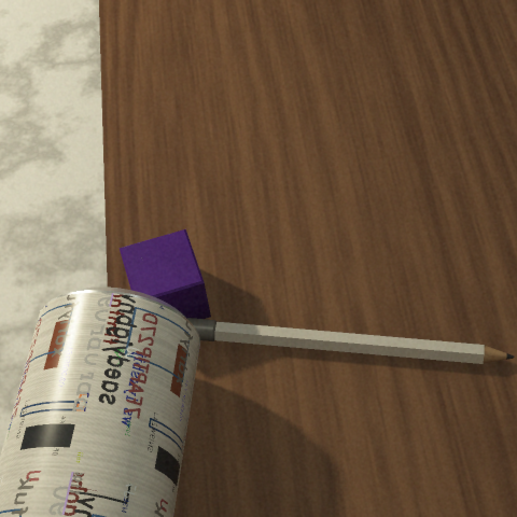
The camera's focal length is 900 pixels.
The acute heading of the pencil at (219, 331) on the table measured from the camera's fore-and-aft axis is 77 deg.
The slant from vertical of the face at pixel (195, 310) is 0 deg.
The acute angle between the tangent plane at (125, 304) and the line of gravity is 75 deg.
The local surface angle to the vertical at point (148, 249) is 90 deg.
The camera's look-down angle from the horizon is 56 deg.
